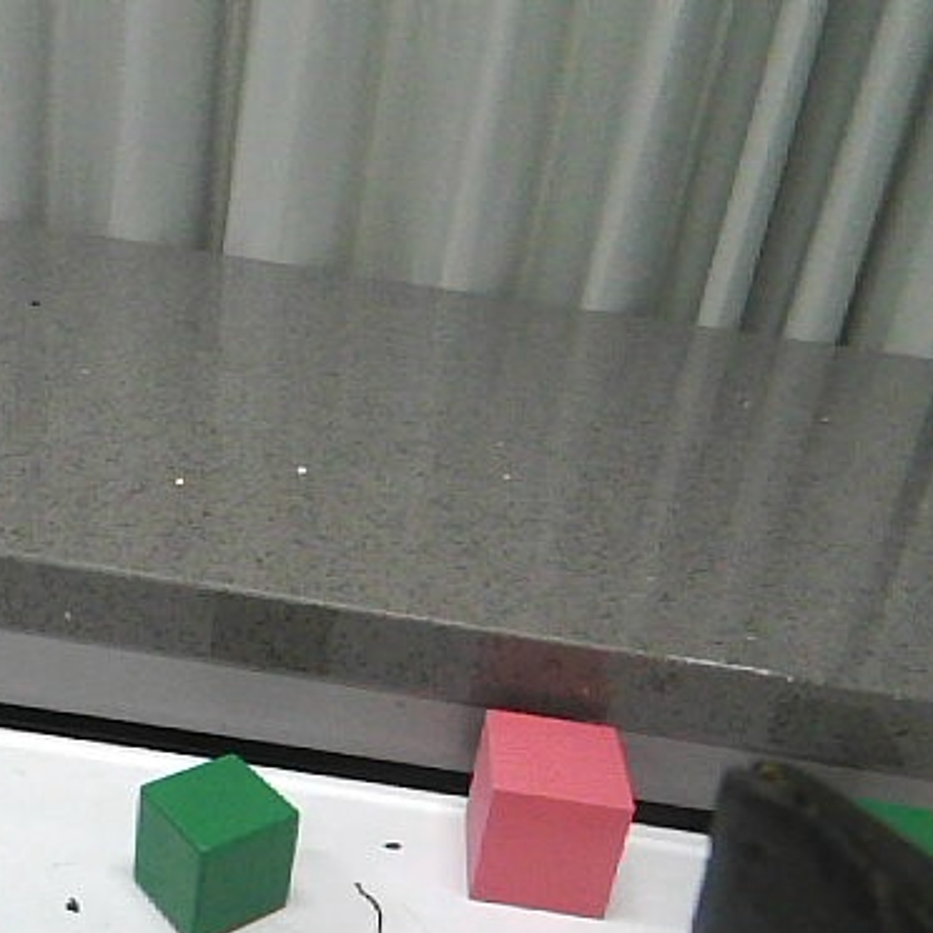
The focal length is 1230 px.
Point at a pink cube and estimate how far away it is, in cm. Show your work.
Pixel: (553, 791)
Edges: (535, 905), (564, 720)
Size in pixels = √((564 - 535)² + (905 - 720)²) = 187 px
Actual size ≈ 8.2 cm
Depth = focal length × actual size / size in pixels = 1230 × 8.2 / 187 = 53.9 cm
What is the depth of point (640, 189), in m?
1.091
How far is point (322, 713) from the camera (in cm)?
59.0
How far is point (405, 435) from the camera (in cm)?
77.2
